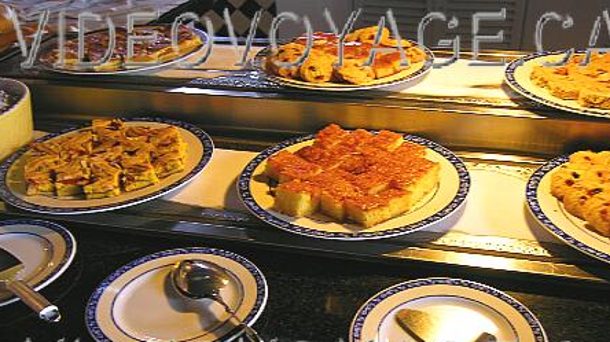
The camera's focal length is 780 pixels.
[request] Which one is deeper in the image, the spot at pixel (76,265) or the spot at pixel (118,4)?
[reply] The spot at pixel (118,4)
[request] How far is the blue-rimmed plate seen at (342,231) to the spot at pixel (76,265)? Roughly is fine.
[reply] 31 cm
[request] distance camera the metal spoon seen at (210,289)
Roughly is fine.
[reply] 80 cm
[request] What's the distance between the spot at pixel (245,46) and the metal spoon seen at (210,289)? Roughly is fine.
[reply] 56 cm
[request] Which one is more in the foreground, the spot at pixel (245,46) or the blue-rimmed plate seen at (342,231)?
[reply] The blue-rimmed plate seen at (342,231)
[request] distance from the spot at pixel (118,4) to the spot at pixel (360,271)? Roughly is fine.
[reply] 61 cm
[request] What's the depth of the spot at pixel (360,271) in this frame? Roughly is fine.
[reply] 87 cm
